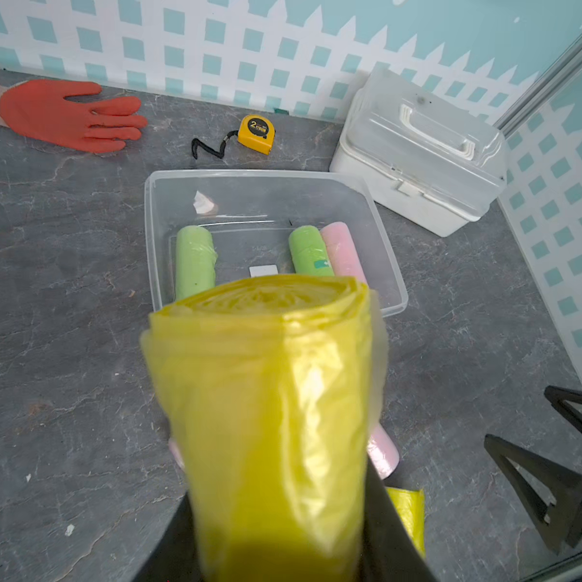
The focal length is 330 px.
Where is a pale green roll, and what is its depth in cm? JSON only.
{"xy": [195, 255], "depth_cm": 38.6}
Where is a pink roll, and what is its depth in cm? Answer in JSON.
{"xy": [337, 237], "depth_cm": 47.0}
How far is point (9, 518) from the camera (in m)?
0.29
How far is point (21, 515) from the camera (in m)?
0.29
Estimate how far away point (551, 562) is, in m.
0.42
